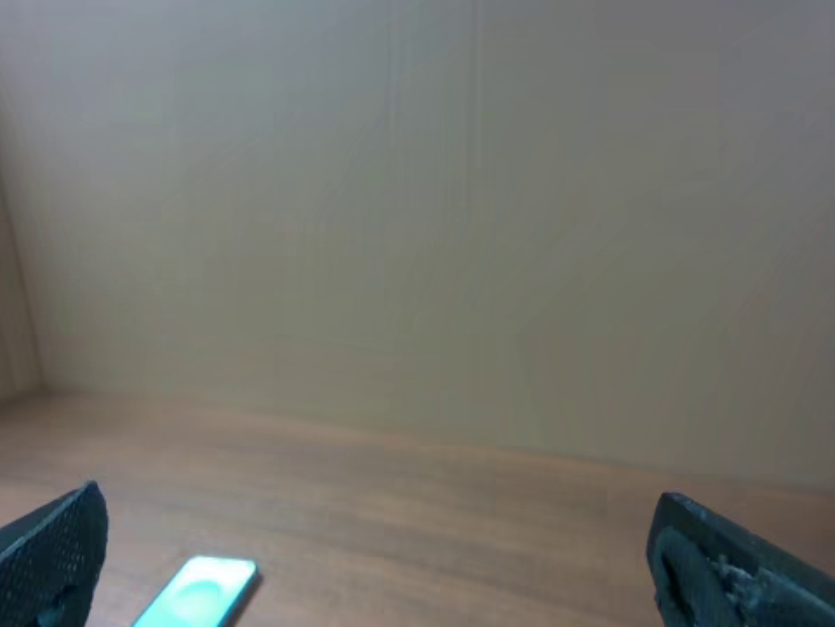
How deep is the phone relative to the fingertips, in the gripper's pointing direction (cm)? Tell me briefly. To be level with the phone, the gripper must still advance 24.6 centimeters.
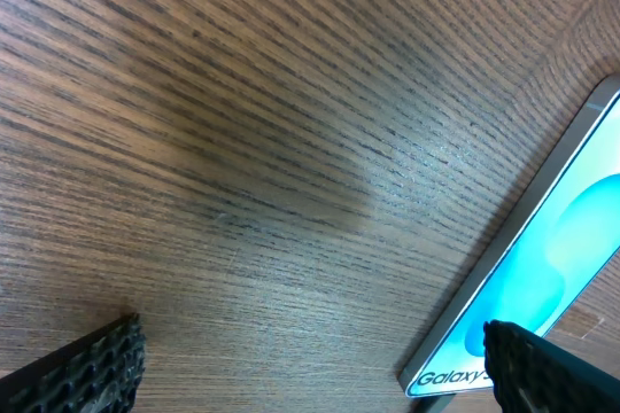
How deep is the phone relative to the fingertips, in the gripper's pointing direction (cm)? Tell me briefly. To be level with the phone, the gripper must still advance 5.0 centimeters.
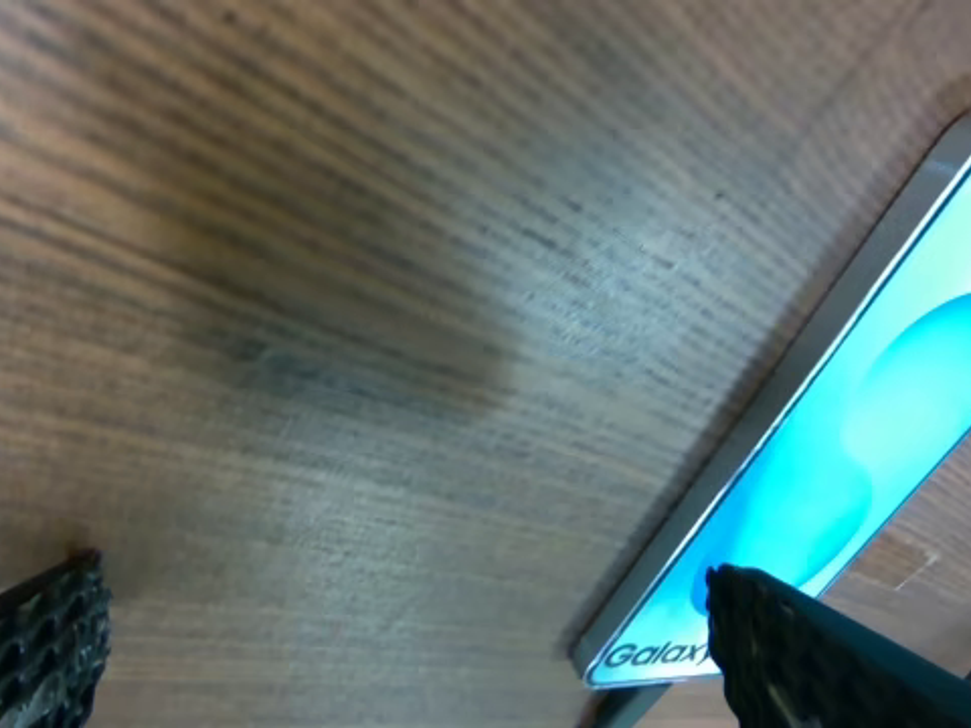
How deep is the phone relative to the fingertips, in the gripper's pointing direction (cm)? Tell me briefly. To be level with the phone, the gripper must still advance 4.8 centimeters.
